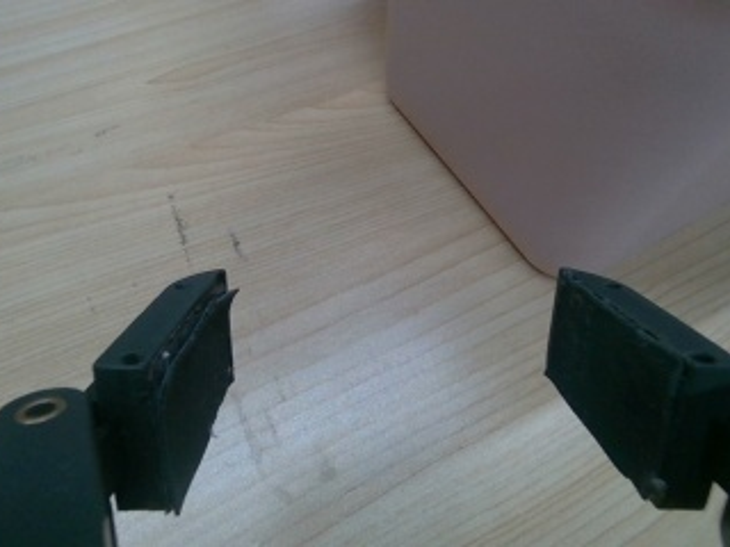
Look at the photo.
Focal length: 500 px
Operator: In terms of distance to the camera, which is greater: the spot at 208,242 or the spot at 566,156? Answer in a sentence.
Robot: The farther one is the spot at 208,242.
Operator: Estimate the distance that separates the spot at 703,445 and the spot at 710,28. Answer in a sentence.
Robot: I'd say 9.7 cm.
Operator: What's farther from the viewpoint: the spot at 710,28 or the spot at 703,445? Answer in a sentence.
Robot: The spot at 710,28 is farther.
Operator: I need to know: is the spot at 402,443 nearer the camera than the spot at 181,288 is? Yes or no?
Robot: no
Operator: What's the z-distance of the spot at 678,263 from the camera? Tell me briefly.
Robot: Looks like 21.8 cm.
